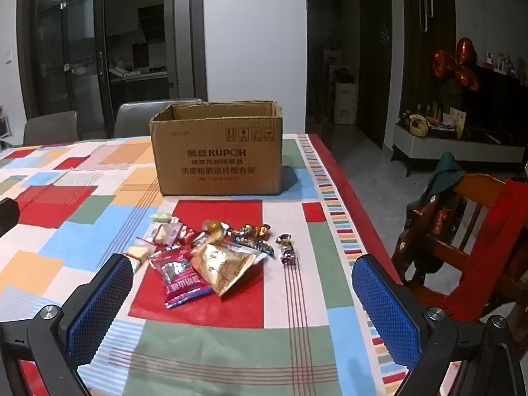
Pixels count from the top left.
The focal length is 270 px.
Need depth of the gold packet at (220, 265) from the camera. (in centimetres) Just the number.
30.8
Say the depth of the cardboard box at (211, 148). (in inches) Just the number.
18.2
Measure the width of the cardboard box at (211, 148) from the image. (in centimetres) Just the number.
23.1
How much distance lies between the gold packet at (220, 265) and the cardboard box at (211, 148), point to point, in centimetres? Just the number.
22.1
